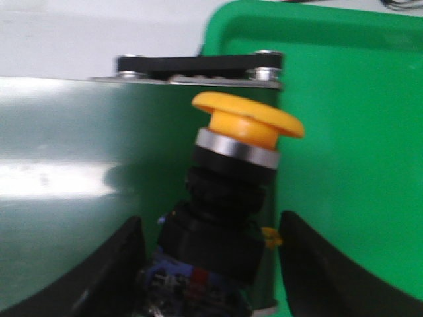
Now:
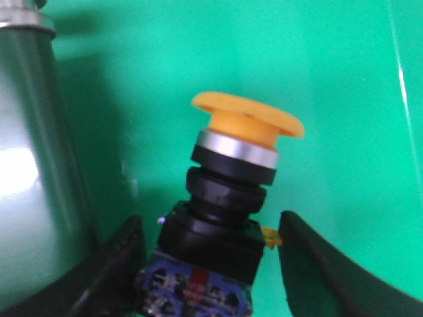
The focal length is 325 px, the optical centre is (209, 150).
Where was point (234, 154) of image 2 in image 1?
moved
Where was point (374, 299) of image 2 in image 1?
on the gripper
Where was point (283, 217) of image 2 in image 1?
on the gripper
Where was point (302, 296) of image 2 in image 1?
on the gripper
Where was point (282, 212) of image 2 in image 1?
on the gripper
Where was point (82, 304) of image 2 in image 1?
on the gripper
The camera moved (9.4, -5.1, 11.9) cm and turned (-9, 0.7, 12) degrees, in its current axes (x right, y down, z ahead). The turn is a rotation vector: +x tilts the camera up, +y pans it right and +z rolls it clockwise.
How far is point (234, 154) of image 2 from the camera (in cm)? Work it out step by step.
Same point in image 1: it moved, so can't triangulate
Estimated depth ~ 9.6 cm
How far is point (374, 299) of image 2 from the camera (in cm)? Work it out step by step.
Same point in image 1: it moves with the camera, so can't triangulate
Estimated depth ~ 6.5 cm
